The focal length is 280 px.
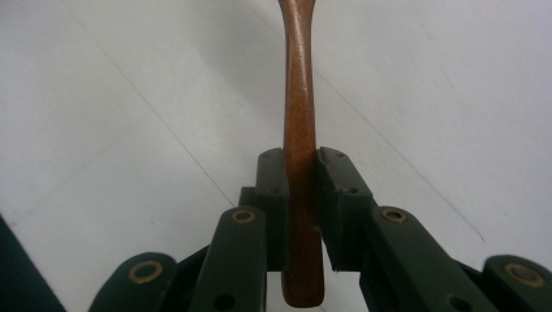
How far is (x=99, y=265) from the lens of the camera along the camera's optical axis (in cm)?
16.3

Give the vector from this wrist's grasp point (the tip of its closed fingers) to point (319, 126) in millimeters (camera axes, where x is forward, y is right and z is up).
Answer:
(62, 18, 24)

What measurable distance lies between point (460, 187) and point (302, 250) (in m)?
0.13

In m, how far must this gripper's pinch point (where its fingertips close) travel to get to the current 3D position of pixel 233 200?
0.07

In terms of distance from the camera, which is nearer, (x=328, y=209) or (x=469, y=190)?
(x=328, y=209)

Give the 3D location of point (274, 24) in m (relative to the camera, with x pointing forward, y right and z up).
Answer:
(0.187, -0.001, 0.087)

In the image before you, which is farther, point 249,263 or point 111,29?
point 111,29

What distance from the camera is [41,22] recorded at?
19.0cm

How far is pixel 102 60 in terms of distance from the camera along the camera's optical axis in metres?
0.18

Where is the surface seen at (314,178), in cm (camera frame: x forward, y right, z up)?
(9.4, 1.3, -0.8)

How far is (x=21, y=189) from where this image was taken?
0.562 ft

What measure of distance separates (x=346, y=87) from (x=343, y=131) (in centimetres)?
2.9

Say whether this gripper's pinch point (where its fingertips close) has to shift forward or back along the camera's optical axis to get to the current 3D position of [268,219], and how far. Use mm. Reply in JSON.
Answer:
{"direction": "back", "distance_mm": 39}

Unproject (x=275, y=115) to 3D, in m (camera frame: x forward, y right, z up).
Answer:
(0.176, 0.000, 0.025)

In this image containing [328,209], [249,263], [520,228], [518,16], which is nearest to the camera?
[249,263]

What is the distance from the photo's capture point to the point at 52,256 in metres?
0.16

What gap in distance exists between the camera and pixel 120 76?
183 mm

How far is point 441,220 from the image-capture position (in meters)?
0.16

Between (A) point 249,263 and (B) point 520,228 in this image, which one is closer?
(A) point 249,263

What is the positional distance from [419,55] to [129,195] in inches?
7.94

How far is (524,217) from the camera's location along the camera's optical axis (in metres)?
0.16

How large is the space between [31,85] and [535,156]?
319 mm

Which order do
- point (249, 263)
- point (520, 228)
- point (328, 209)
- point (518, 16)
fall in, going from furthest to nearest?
point (518, 16) > point (520, 228) > point (328, 209) > point (249, 263)

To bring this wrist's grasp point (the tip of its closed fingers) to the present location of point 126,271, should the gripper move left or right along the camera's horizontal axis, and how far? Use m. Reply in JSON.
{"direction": "left", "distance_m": 0.039}

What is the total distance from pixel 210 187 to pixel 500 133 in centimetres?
18.0

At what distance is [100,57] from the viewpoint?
0.607 feet

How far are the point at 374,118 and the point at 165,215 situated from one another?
0.455 ft
